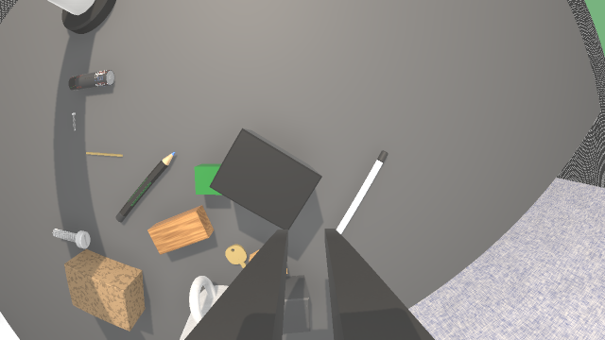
What's the depth of the block at (181,230) in this frame, in mm? Format: JSON
=> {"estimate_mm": 235}
Who's farther from the camera here, the key at (236,255) or the cube at (205,178)? Format: JSON
=> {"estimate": "key"}
Can you estimate how far the cube at (205,178) is from the pencil at (362,191), in mm? Format: JSON
=> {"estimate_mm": 160}
Is distance camera to the point at (474,80) smaller than 600 millimeters? Format: JSON
=> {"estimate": true}
Which is closer to the camera if you compare the point at (487,212) and the point at (82,76)? Format: JSON
=> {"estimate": "point at (82,76)"}
How far from the key at (236,255) is the block at (181,230), in mm? Format: JSON
=> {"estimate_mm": 68}
Work out how far the pencil at (362,191) is from the camera's viewpoint. Report lengths in mm. Format: JSON
=> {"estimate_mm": 268}
Of the point at (113,29) and the point at (468,248), is the latter farther from the camera? Format: JSON
=> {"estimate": true}
